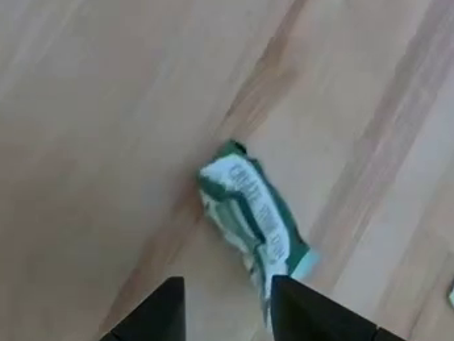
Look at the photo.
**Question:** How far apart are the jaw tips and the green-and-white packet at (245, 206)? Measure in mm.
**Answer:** ~23mm

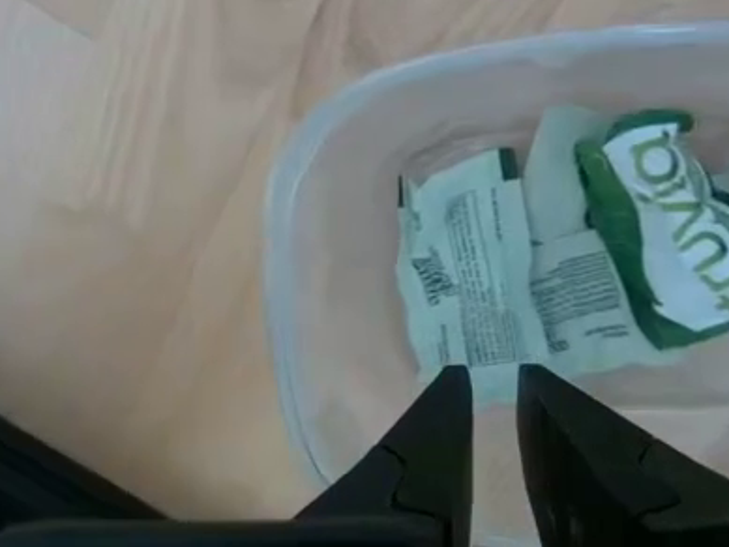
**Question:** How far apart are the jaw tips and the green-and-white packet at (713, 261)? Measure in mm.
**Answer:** ~52mm

